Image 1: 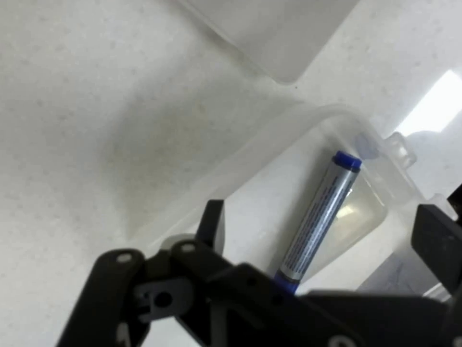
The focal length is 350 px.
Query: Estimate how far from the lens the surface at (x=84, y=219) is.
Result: 9.6 inches.
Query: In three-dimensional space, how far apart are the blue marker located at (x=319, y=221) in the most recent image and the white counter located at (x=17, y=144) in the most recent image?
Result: 7.7 inches.
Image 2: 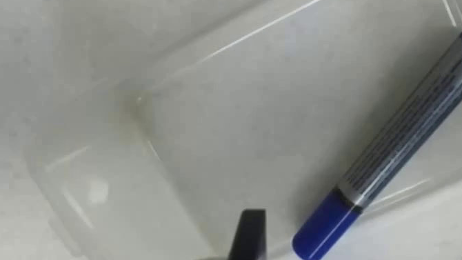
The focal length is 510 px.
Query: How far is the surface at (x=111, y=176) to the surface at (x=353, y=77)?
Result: 5.1 inches.
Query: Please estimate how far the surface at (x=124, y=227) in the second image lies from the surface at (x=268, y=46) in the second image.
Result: 4.8 inches.
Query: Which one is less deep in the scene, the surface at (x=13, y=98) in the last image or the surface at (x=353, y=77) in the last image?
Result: The surface at (x=353, y=77) in the last image.
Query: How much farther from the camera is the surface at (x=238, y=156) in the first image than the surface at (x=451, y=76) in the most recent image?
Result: 1.2 inches.
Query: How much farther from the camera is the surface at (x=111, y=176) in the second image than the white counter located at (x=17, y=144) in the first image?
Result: 1.4 inches.
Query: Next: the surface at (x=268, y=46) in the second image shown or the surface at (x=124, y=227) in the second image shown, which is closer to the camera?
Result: The surface at (x=268, y=46) in the second image shown.
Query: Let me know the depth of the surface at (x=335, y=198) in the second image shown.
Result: 9.3 inches.
